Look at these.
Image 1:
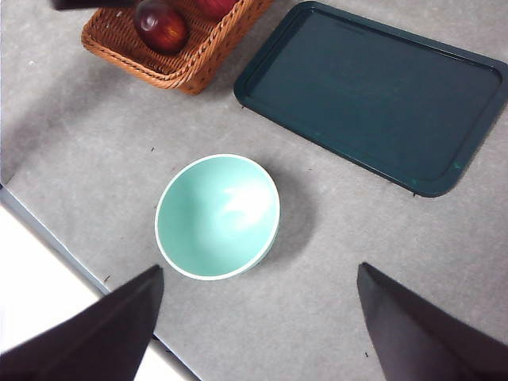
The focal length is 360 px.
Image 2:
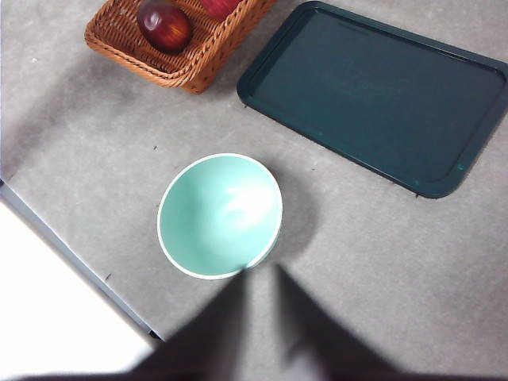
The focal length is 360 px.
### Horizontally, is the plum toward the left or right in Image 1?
left

